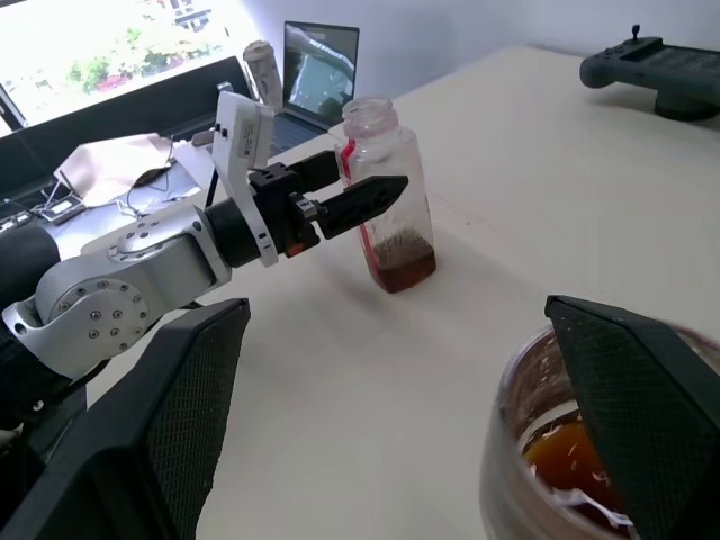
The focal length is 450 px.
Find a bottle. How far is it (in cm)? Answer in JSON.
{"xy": [380, 149], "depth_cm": 30.9}
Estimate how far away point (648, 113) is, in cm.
51.7
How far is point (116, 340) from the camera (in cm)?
27.7
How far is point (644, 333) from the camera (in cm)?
7.3
